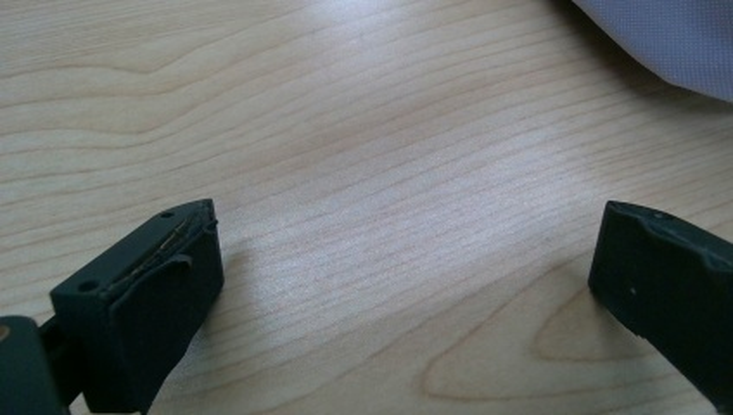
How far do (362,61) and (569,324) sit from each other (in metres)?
0.10

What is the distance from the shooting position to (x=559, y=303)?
93 mm

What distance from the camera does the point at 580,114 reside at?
0.12 meters

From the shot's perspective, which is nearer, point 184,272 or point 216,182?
point 184,272

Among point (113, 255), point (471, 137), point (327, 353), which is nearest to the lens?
point (113, 255)

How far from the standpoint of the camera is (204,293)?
0.255ft

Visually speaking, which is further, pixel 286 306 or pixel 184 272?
pixel 286 306

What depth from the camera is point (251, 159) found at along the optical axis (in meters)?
0.11

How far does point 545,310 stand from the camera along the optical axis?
0.304 ft

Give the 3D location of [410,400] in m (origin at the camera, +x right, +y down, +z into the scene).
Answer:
(0.010, 0.044, 0.085)

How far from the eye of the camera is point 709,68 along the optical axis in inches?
4.13

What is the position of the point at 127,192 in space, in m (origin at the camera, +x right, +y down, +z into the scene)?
(-0.069, -0.004, 0.107)

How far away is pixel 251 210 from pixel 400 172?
0.142 ft

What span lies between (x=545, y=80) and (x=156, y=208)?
0.13m

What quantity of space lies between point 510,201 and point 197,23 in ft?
0.41

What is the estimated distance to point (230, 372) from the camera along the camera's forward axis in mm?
87

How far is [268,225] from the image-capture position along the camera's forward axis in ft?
0.34

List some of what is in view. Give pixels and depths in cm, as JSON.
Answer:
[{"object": "case", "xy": [675, 44], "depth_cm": 10.9}]
